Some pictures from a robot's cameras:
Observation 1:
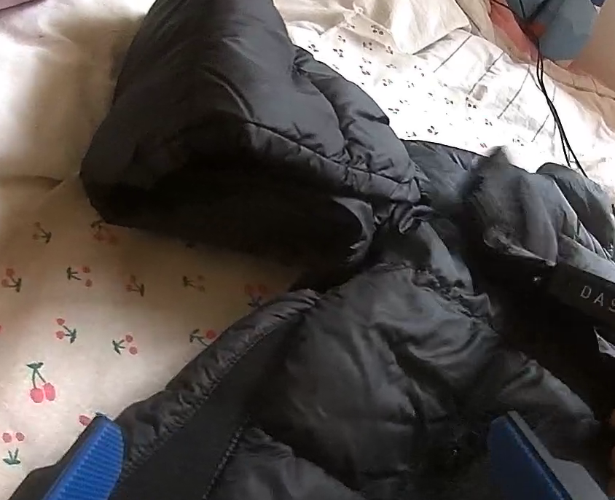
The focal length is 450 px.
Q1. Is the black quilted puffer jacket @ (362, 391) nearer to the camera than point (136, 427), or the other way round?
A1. Point (136, 427)

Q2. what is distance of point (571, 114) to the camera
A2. 63.1 cm

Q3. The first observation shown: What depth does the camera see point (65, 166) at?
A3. 21.6 cm

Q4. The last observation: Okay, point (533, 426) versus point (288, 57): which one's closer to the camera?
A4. Point (533, 426)

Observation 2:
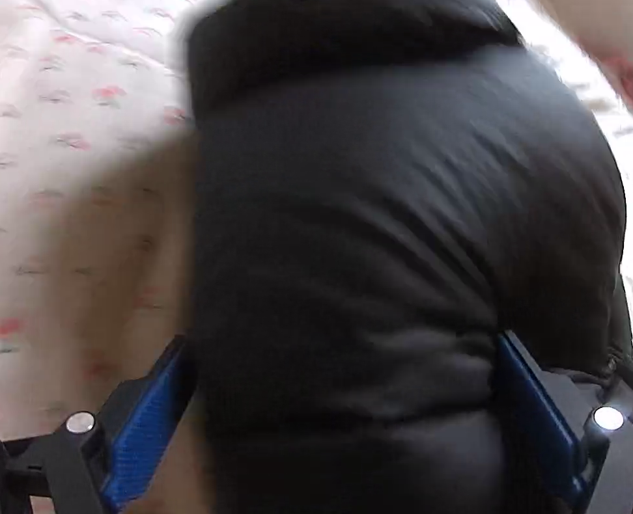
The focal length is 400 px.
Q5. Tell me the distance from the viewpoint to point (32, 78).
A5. 18.8 cm

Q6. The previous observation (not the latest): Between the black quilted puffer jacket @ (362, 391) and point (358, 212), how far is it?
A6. 9.5 cm

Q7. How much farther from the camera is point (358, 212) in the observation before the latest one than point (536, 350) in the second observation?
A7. 11.2 cm

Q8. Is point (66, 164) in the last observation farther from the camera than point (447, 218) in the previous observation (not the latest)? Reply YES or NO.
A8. NO

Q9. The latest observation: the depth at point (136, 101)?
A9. 22.6 cm

